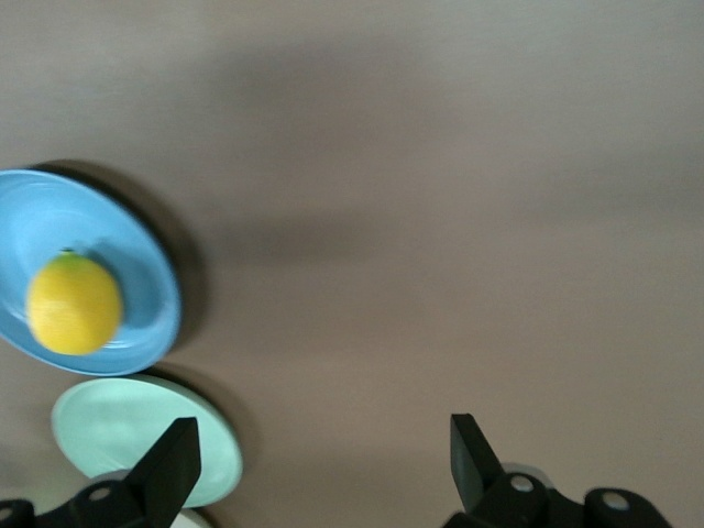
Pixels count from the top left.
Looking at this wrist-camera photo, should the end effector go up or down to be pointed right at the blue plate @ column 52, row 213? up
What horizontal-and-vertical displacement aligns the gripper with the lemon @ column 74, row 301? I need it in centimeters. 20.2 cm left; 1.4 cm up
